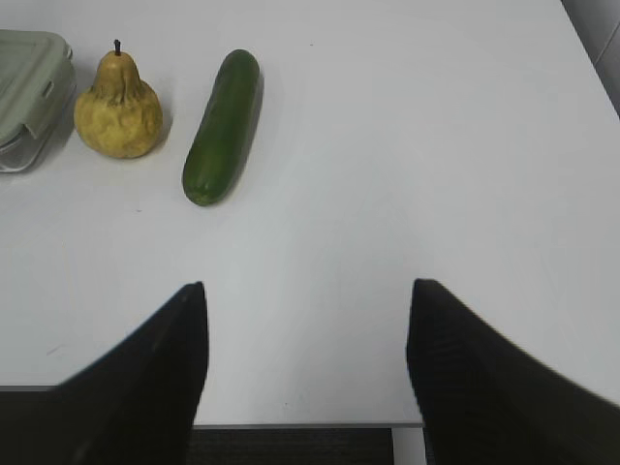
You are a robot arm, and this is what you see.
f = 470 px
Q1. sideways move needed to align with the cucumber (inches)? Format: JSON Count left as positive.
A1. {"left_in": 2.7}

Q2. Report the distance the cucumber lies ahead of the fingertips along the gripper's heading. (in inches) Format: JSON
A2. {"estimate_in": 11.8}

